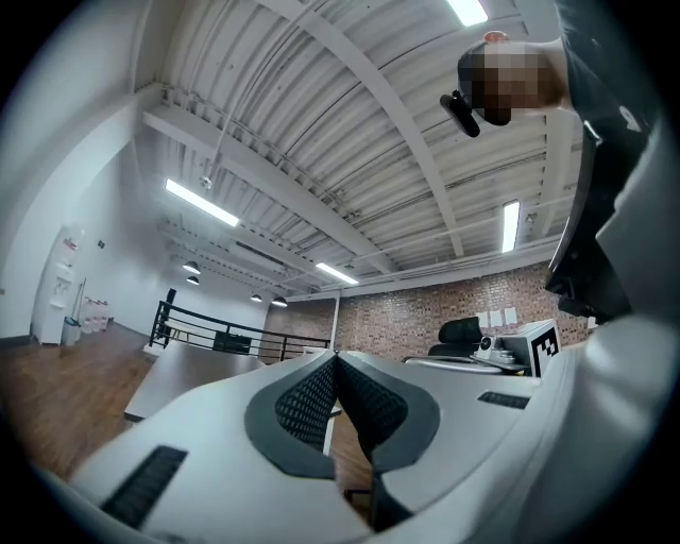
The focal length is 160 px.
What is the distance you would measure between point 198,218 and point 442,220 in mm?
4636

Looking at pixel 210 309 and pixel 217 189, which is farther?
pixel 210 309

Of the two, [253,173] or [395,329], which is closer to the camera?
[253,173]

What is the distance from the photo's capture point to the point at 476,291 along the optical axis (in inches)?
107.02

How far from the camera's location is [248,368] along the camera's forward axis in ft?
3.28

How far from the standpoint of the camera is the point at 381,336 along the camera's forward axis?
384.1 centimetres

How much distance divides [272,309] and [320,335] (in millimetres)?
3552

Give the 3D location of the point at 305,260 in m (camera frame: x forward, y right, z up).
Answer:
(4.397, -0.933, 0.265)

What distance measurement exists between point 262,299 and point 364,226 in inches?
218.28

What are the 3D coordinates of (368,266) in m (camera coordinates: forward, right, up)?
(4.259, 0.784, 0.113)

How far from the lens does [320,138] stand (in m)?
1.50

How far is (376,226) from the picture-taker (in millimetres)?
2838

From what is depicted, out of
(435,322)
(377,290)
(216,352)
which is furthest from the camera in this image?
(377,290)

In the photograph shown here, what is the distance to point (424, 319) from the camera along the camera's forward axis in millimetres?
3290

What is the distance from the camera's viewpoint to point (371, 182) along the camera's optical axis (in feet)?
6.51

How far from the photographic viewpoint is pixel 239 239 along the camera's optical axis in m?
3.14

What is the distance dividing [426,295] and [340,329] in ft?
8.94
